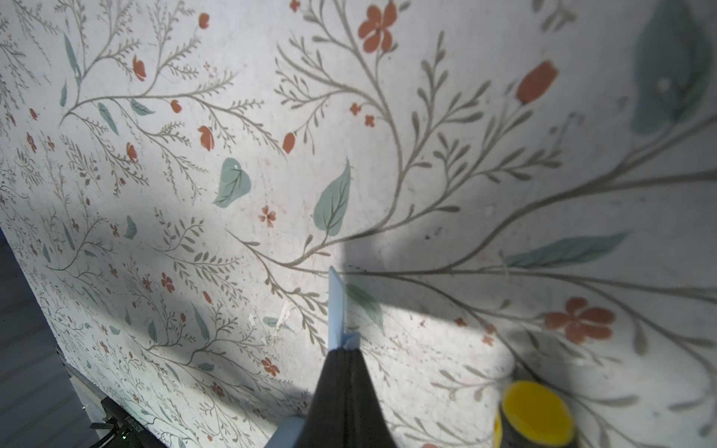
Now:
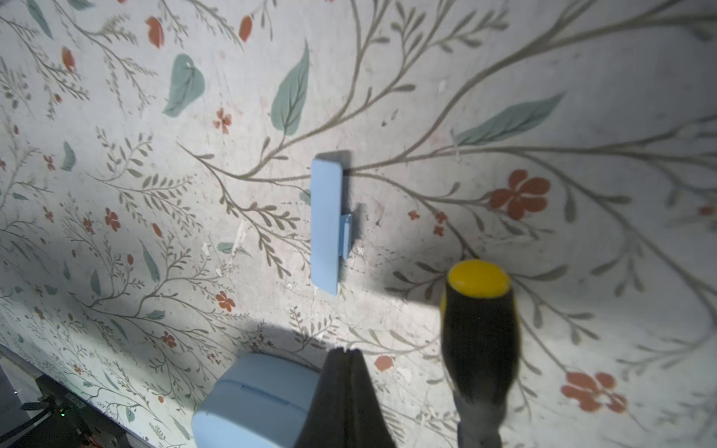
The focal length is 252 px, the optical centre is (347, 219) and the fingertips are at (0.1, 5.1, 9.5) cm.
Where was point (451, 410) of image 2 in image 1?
out of view
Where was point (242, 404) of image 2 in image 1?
out of view
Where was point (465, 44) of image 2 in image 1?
[513, 177]
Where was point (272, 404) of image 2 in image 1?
out of view
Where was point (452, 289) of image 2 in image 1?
[508, 423]
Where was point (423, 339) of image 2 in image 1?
[473, 436]
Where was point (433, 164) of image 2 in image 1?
[480, 279]
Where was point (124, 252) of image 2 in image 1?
[177, 311]
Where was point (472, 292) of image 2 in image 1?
[532, 435]
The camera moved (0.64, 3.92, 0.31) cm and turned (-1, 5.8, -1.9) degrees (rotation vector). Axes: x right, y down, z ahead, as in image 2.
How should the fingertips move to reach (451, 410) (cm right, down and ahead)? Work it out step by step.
Match in image 1: out of view, so can't triangulate
Depth ~ 12.3 cm
Right of the camera ~ 5.1 cm
Down from the camera ~ 8.7 cm
From the fingertips = (right, down, depth) - fingertips = (5.1, 8.7, 12.3) - (0.1, 5.1, 9.5) = (5.0, 3.6, 2.8) cm
Between the fingers? no
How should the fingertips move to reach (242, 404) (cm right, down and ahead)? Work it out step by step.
Match in image 1: out of view, so can't triangulate
Depth ~ 13.7 cm
Right of the camera ~ -5.7 cm
Down from the camera ~ 9.4 cm
From the fingertips = (right, down, depth) - fingertips = (-5.7, 9.4, 13.7) - (0.1, 5.1, 9.5) = (-5.8, 4.3, 4.2) cm
Between the fingers? no
